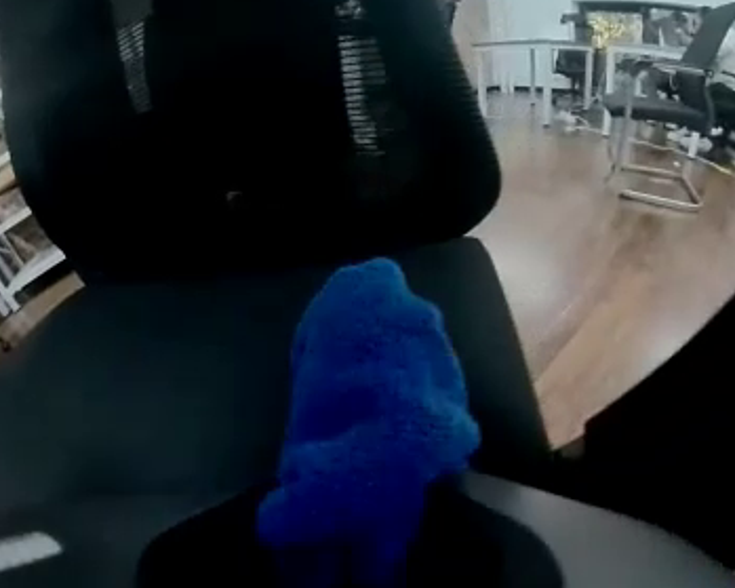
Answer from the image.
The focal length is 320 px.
<question>Can you measure the surface at [314, 414] to the backrest at [249, 41]?
a) 23.1 cm b) 41.5 cm c) 7.1 cm d) 12.8 cm</question>
<answer>a</answer>
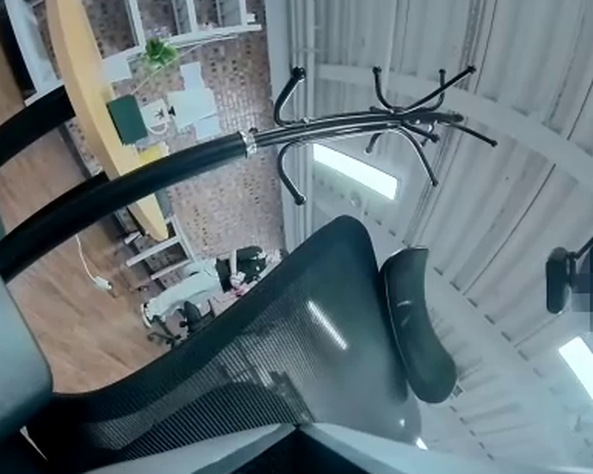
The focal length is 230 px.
<question>Can you measure the coat rack at [379, 122] to the backrest at [286, 337]?
a) 91.7 cm b) 50.2 cm c) 167.8 cm</question>
<answer>b</answer>
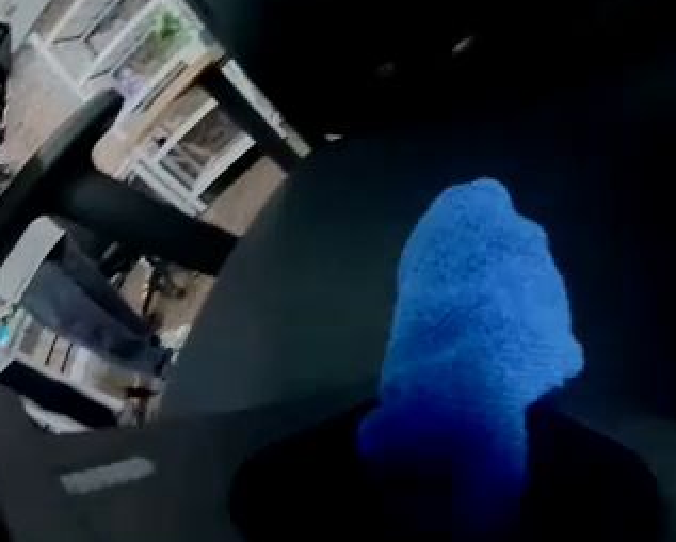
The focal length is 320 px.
<question>Can you measure the surface at [231, 254] to the surface at [267, 225]?
a) 5.3 cm b) 3.5 cm</question>
<answer>a</answer>
